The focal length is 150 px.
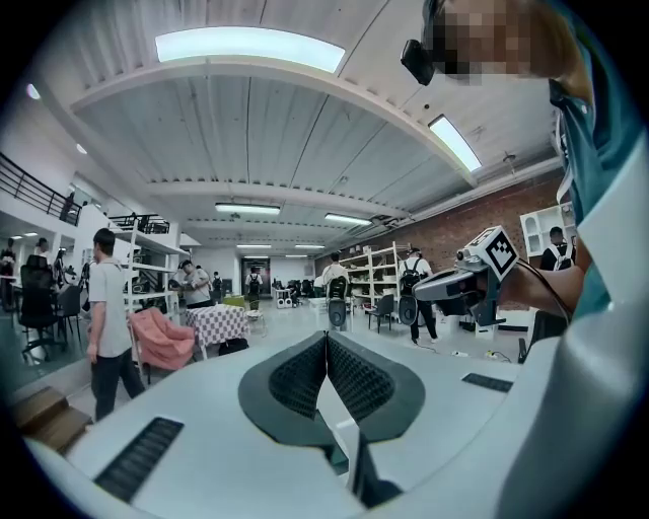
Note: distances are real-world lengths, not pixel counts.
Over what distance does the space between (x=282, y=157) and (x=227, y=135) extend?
0.961 meters

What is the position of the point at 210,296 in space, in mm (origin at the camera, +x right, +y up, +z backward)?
(-2752, -970, -3137)

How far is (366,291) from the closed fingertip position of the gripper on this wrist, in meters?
6.331

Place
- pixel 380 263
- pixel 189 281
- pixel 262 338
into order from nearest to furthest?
pixel 189 281
pixel 262 338
pixel 380 263

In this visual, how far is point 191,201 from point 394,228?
6437 millimetres

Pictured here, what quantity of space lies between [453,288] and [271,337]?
4159 millimetres

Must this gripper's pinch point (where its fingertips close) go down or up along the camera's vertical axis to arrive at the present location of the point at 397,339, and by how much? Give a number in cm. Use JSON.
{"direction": "down", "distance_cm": 175.9}

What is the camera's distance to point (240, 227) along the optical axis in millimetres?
5209

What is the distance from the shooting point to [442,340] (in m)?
2.430

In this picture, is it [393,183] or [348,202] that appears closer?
[393,183]

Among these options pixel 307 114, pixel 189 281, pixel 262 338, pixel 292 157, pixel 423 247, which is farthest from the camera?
pixel 423 247

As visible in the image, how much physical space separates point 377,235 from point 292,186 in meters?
4.269

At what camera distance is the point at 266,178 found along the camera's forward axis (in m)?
2.891

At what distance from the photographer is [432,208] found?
381.9 cm

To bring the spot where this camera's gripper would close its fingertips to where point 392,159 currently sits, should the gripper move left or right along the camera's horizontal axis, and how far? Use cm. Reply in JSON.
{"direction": "right", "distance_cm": 125.5}

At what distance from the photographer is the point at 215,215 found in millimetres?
4300

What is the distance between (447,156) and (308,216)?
13.554 ft

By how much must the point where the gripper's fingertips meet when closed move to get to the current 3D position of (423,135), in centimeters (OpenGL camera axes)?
(132.5, 169.7, -143.7)

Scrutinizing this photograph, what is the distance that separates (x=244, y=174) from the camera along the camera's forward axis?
8.679ft

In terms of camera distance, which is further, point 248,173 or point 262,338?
point 262,338

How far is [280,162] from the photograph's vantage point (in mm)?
2462

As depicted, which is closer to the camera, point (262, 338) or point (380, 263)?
point (262, 338)

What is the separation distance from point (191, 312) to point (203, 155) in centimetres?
276.0

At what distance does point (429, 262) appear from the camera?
13.476 feet

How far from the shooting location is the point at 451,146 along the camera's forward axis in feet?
4.727

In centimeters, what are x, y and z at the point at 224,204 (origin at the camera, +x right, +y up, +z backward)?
(-217.1, 113.0, -289.4)

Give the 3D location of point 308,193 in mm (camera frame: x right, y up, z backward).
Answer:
(-382, 1500, -3473)
